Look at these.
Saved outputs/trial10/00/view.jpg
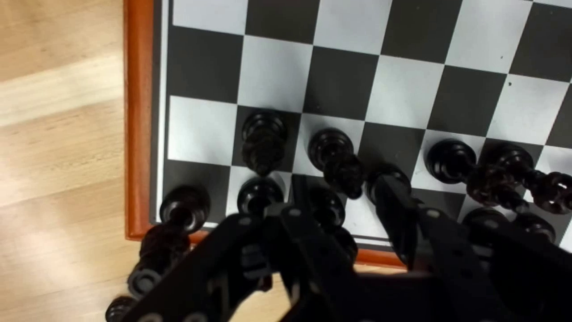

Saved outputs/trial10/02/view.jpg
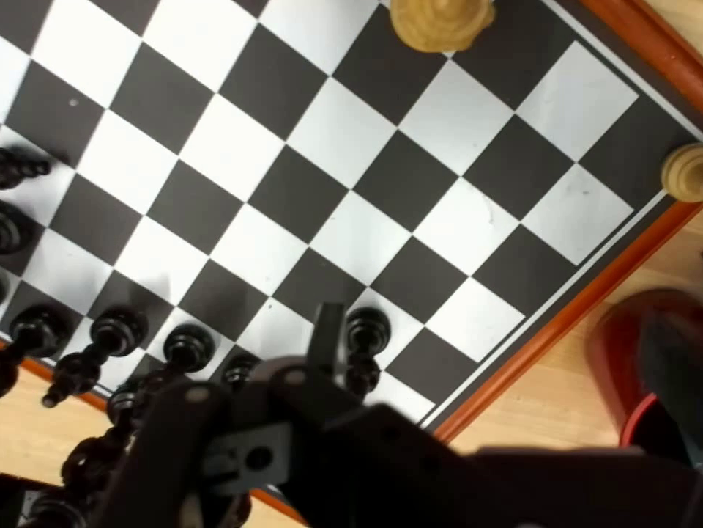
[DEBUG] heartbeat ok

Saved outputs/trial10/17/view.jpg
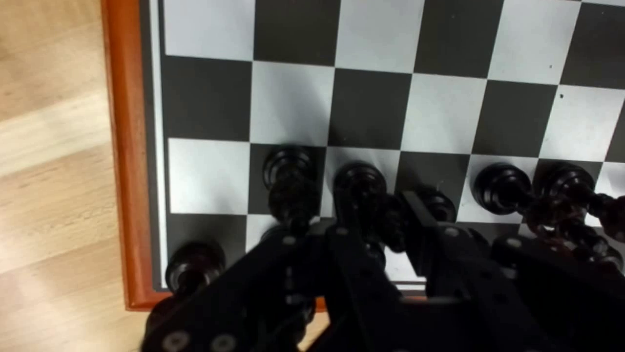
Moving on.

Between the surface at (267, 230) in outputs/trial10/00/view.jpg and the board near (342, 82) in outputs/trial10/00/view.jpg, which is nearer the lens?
the surface at (267, 230) in outputs/trial10/00/view.jpg

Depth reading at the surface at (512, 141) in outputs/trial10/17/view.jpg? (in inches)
7.6 in

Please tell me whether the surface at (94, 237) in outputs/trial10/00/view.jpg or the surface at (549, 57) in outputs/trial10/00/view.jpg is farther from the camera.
the surface at (94, 237) in outputs/trial10/00/view.jpg

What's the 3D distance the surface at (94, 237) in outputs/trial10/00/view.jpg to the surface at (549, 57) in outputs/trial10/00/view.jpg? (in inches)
12.7 in

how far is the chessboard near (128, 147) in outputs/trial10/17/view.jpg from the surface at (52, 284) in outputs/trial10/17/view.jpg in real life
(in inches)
4.1 in

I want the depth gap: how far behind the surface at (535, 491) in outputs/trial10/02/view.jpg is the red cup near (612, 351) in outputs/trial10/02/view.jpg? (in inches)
7.9 in

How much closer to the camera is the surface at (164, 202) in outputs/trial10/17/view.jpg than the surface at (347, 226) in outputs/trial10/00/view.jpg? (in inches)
1.5 in

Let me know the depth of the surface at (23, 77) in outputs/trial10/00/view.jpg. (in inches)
8.1 in

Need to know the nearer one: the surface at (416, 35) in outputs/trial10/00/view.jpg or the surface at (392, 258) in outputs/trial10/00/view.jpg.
the surface at (416, 35) in outputs/trial10/00/view.jpg

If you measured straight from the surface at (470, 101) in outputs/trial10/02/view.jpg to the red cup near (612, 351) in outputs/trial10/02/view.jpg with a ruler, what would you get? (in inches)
6.1 in

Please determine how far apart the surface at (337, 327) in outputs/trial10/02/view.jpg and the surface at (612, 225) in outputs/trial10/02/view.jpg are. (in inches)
7.4 in

